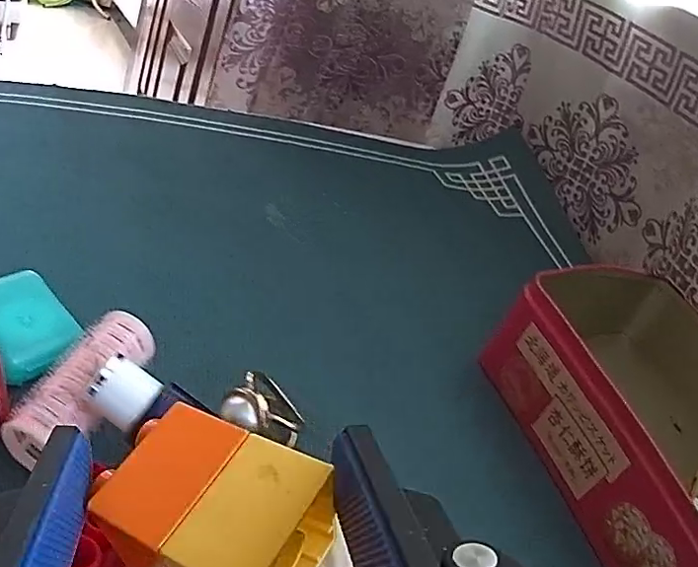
From where the picture was taken, the surface at 296,337 is about 12 inches away.
Measured in 3D, the distance from the surface at 464,5 to the surface at 657,449 is 17 inches.
In the depth comparison of the surface at 464,5 and the surface at 132,465, the closer one is the surface at 132,465.
Of the surface at 590,218 and the surface at 675,294, the one nearer the lens is the surface at 675,294.
In the comparison between the surface at 38,35 and the surface at 657,449, the closer to the camera is the surface at 657,449.
